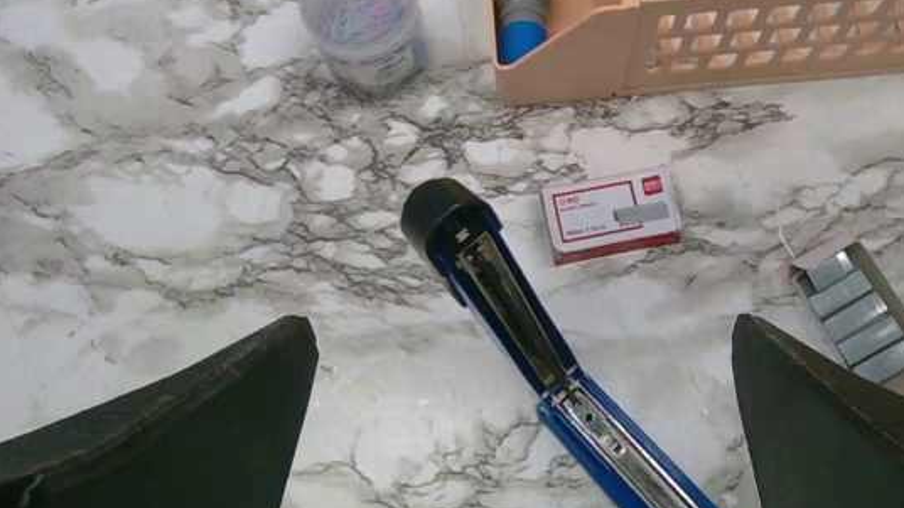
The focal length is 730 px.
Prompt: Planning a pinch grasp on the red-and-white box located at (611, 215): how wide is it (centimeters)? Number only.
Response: 4.0

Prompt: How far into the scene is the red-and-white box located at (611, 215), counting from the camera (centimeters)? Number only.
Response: 37.8

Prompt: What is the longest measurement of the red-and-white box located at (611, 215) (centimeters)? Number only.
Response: 6.7

